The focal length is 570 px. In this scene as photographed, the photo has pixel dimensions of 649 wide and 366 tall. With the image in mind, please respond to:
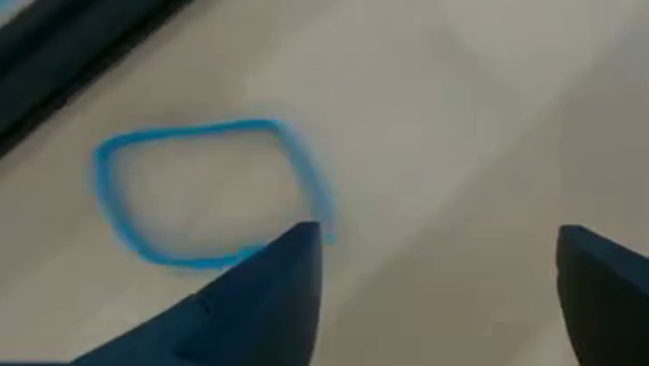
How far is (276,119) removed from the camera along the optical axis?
0.170 metres

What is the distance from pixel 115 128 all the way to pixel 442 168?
96mm

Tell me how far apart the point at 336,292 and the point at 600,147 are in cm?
9.1

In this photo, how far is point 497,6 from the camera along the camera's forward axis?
0.565ft

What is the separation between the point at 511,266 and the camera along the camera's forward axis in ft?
0.542

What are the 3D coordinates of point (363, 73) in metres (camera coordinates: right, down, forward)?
(0.012, -0.033, 0.171)

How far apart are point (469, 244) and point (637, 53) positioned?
0.266 ft

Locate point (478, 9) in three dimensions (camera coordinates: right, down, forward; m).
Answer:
(0.048, -0.054, 0.172)

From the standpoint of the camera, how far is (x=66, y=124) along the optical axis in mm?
171

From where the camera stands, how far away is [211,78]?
0.562 feet

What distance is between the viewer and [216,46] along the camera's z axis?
0.172 meters

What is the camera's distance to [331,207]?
6.59 inches

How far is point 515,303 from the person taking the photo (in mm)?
164

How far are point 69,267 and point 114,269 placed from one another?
0.012 meters
